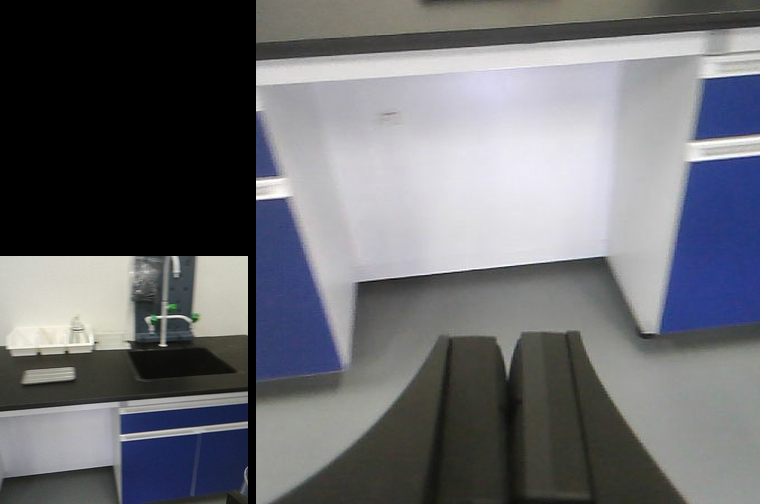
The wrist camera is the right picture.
further back: the spot at pixel <567, 362> or the spot at pixel <471, 181>: the spot at pixel <471, 181>
estimated depth of the white kneehole at <487, 167>: 1.29 m
the spot at pixel <521, 251> range from camera: 1.47 m
the spot at pixel <288, 393> distance to camera: 1.21 m
